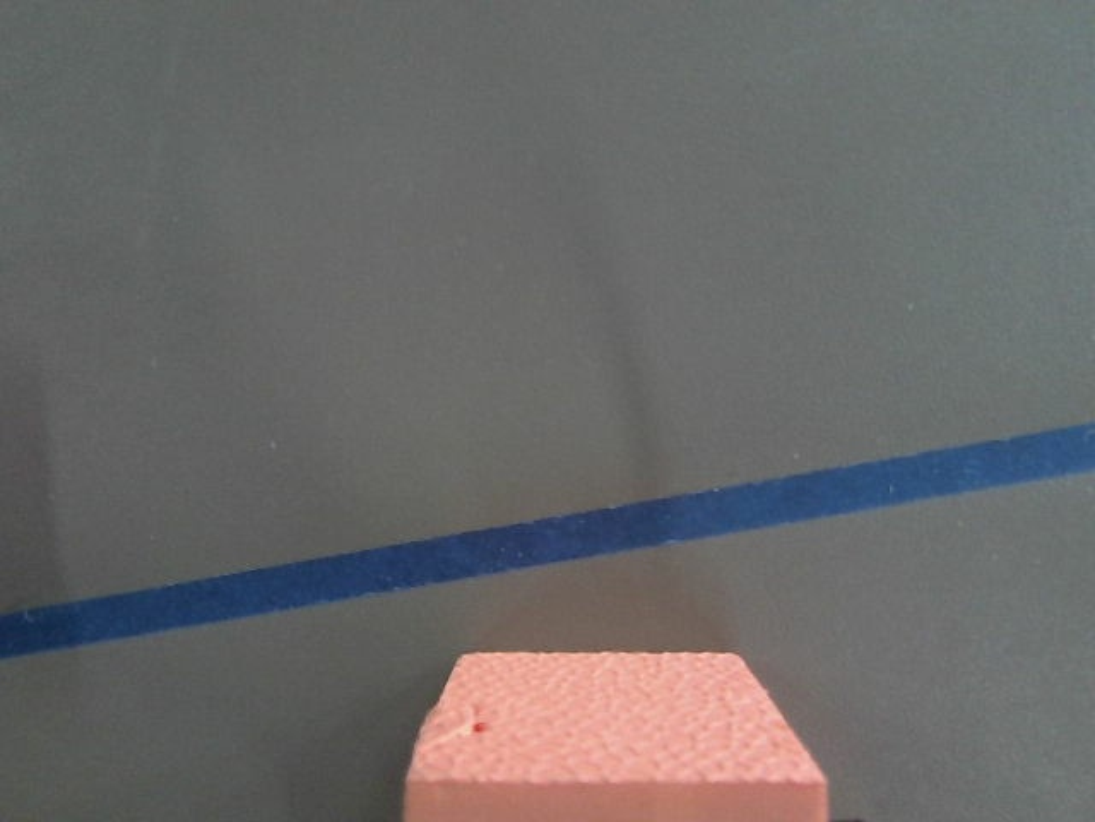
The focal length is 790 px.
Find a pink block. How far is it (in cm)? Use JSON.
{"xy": [534, 737], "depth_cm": 12.5}
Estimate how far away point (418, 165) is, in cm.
17.3
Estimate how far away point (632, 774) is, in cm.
11.2
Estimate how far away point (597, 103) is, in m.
0.172
